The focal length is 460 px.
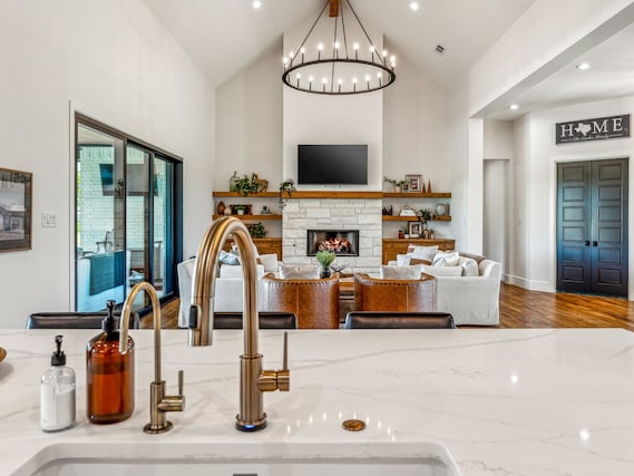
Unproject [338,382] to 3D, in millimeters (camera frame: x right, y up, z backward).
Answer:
(48, -328, -1048)

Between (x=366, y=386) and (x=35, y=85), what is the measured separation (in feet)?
11.7

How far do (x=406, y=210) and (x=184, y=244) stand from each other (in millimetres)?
4019

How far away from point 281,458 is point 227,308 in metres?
3.99

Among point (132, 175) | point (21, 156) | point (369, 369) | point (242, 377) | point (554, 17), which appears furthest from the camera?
point (132, 175)

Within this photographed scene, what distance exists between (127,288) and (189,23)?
11.4 feet

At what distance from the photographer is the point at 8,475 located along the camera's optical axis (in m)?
0.69

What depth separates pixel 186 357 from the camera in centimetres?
126

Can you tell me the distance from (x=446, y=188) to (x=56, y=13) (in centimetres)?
676

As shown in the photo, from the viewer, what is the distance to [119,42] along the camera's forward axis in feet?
15.6

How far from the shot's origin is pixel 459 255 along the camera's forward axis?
20.2ft

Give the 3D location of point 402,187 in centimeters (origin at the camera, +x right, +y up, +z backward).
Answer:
(161, 94, -863)

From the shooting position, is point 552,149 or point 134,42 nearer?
point 134,42

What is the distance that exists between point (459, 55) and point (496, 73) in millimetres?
1104

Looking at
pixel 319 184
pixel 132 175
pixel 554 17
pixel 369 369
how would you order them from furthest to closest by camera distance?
pixel 319 184 > pixel 132 175 > pixel 554 17 > pixel 369 369

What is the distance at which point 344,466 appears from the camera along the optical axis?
30.7 inches

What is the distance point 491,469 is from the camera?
0.68 metres

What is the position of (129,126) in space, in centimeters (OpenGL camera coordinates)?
(-202, 120, -504)

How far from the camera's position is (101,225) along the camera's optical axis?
4600 mm

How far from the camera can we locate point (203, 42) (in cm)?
671

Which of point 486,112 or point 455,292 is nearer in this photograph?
point 455,292

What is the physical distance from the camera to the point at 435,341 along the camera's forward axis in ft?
4.66
